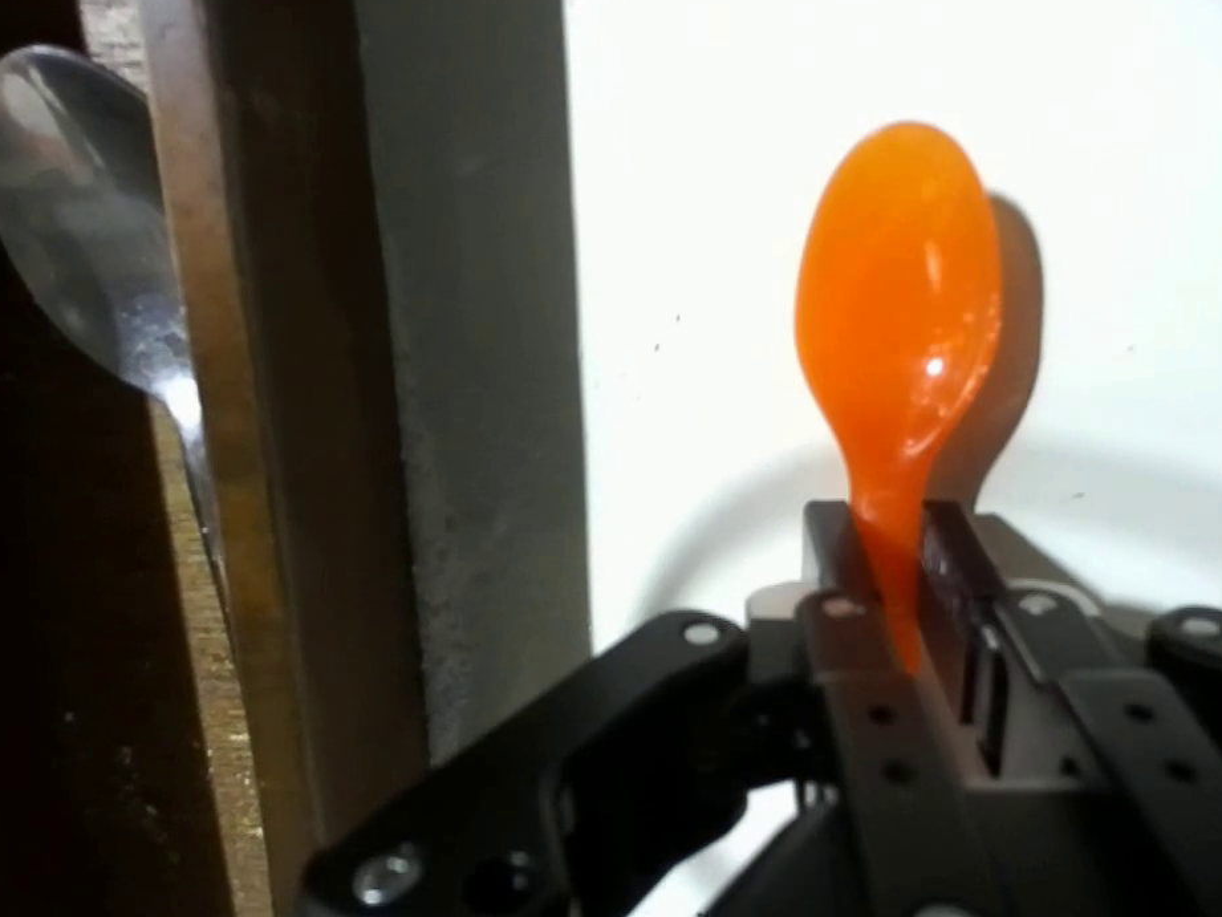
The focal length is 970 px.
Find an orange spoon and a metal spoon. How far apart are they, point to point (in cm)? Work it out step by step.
Orange spoon: at (900, 282), depth ~ 15.7 cm
Metal spoon: at (63, 136), depth ~ 15.2 cm
Difference in the image plane ~ 13.3 cm
Depth difference = 15.7 - 15.2 = 0.5 cm
Distance = sqrt(difference in the image plane**2 + depth difference**2) = sqrt(13.3**2 + 0.5**2) = 13.3 cm
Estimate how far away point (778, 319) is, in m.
0.177
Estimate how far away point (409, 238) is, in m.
0.174
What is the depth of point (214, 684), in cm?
19.5
